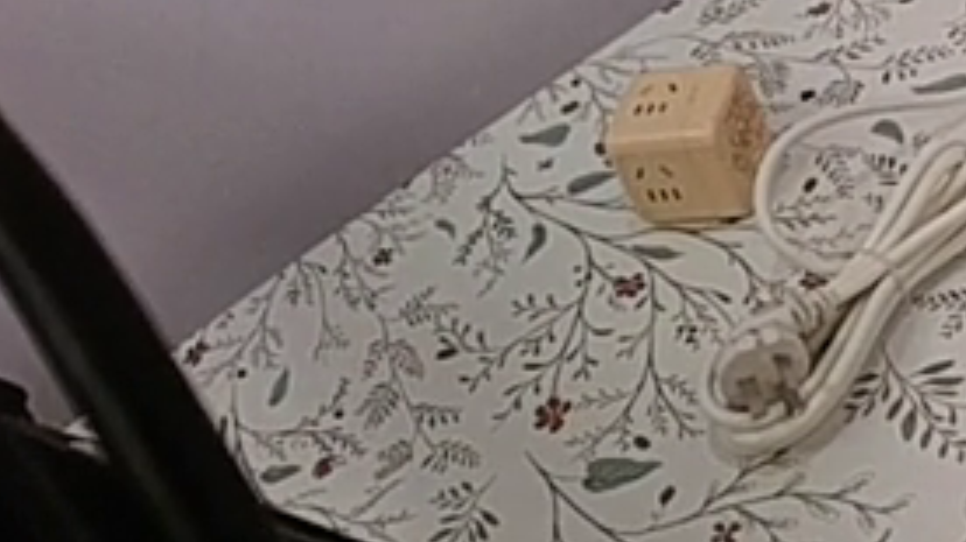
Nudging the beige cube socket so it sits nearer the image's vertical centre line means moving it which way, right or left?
left
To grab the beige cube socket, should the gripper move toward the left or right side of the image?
right
